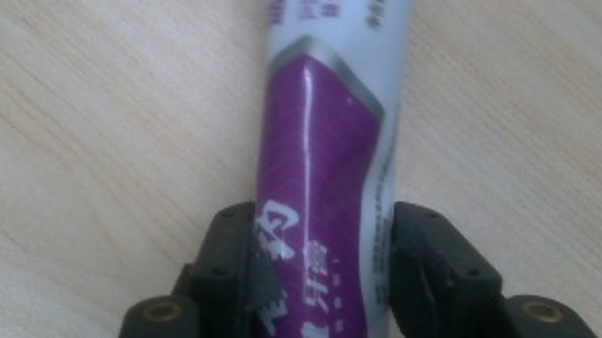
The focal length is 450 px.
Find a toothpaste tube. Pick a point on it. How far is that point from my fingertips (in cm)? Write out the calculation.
Where the fingertips would meet: at (318, 233), depth ≈ 11.2 cm
Toothpaste tube: at (339, 5), depth ≈ 8.3 cm
Ahead = object depth - fingertip depth = 8.3 - 11.2 = -2.9 cm
Right of the fingertips ≈ 0.2 cm
Down from the fingertips ≈ -4.5 cm
Distance = √(ahead² + right² + down²) = √((-2.9)² + 0.2² + (-4.5)²) = 5.4 cm
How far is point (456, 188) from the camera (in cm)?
12.5
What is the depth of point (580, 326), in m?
0.062
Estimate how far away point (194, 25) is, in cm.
12.0
